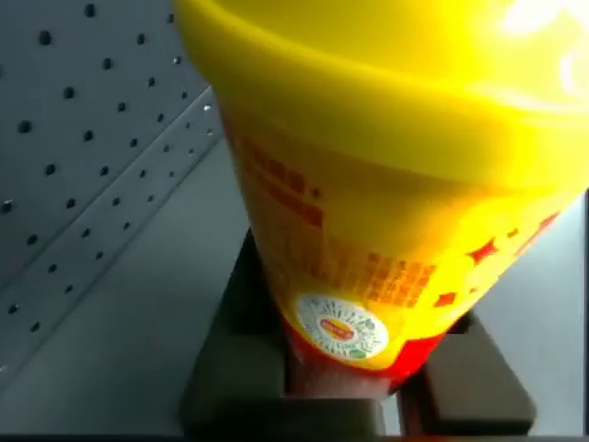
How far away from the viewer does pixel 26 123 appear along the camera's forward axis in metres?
0.170

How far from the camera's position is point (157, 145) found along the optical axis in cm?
25.9

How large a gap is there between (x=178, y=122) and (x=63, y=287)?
12.6 centimetres

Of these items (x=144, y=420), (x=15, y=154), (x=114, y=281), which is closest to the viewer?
(x=15, y=154)

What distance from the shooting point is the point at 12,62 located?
0.154 metres

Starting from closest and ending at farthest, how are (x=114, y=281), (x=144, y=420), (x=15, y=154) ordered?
(x=15, y=154) < (x=144, y=420) < (x=114, y=281)

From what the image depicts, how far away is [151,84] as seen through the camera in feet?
0.777

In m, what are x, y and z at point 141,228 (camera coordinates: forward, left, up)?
(0.271, 0.103, -0.006)

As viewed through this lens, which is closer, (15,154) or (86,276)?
(15,154)

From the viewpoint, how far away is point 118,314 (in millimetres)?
236

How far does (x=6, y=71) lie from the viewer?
153mm

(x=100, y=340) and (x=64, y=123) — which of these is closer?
(x=64, y=123)

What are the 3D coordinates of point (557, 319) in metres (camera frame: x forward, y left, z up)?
(0.247, -0.165, -0.062)

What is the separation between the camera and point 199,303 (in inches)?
9.53

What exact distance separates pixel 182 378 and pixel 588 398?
227 mm

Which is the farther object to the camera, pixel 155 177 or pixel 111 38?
pixel 155 177

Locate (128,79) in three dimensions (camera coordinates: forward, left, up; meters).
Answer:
(0.215, 0.088, 0.075)

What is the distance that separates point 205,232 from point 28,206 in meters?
0.111

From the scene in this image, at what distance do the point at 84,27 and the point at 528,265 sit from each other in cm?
29.3

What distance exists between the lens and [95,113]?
0.201 meters

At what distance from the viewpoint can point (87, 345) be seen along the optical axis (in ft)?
0.736

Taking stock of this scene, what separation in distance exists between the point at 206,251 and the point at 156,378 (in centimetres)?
8.4

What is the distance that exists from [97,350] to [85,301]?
0.104 ft
